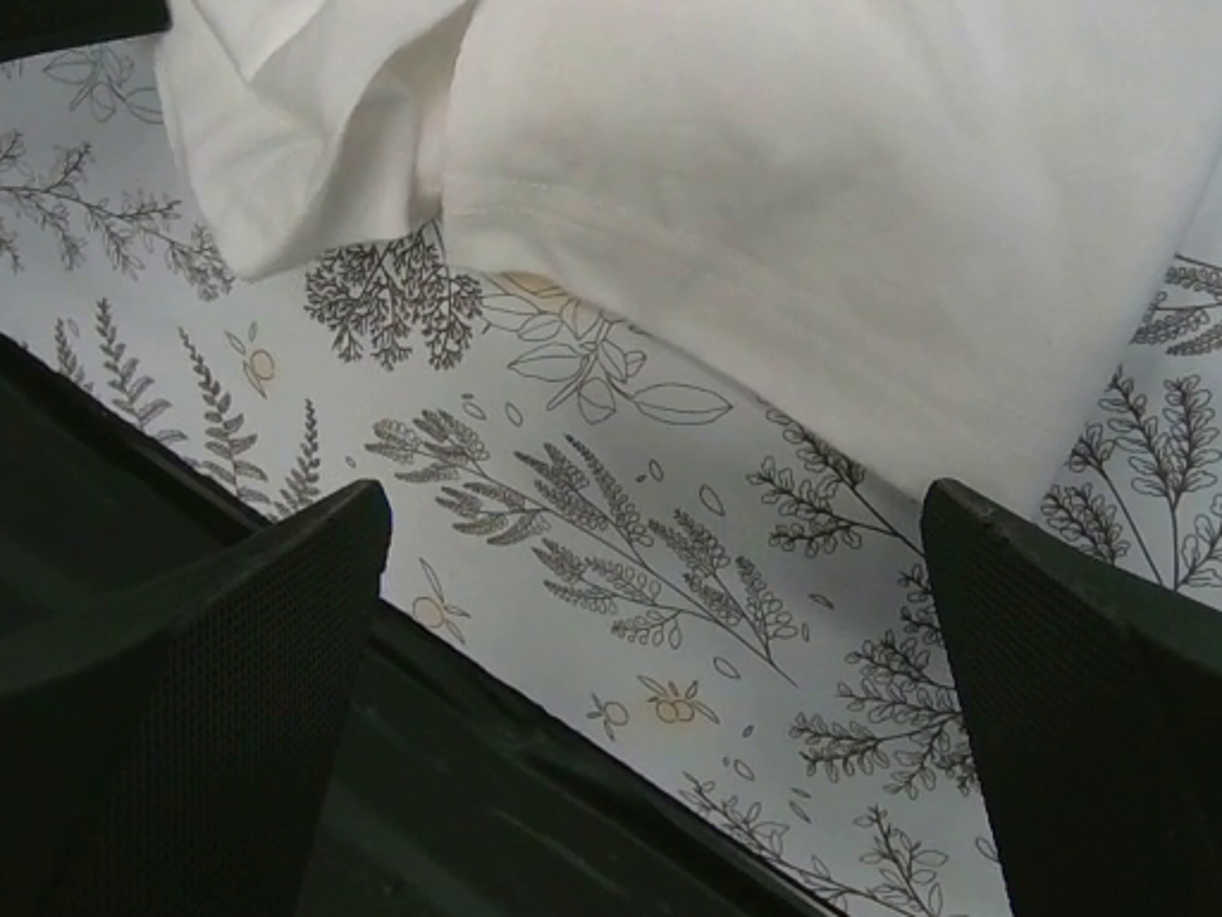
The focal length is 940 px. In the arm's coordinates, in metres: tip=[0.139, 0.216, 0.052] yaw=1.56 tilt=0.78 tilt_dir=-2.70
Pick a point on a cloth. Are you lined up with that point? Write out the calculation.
Cloth: pixel (843, 91)
Going straight down, the gripper lands at: (737, 445)
Gap right in the image ≈ 0.020 m
Gap up in the image ≈ 0.066 m
Image right, in the arm's axes = (cos(yaw), sin(yaw)) = (cos(1.56), sin(1.56)) = (0.011, 1.000)
Image up, in the arm's axes = (-sin(yaw), cos(yaw)) = (-1.000, 0.011)
Move = gap right × image right + gap up × image up = 0.020 × (0.011, 1.000) + 0.066 × (-1.000, 0.011) = (-0.066, 0.021) m
Goal = tip + move = (0.139, 0.216) + (-0.066, 0.021) = (0.073, 0.237) m
Distance to move = √((-0.066)² + 0.021²) = 0.069 m
Lined up (within 0.02 m)? 0.069 ≥ 0.02, so no
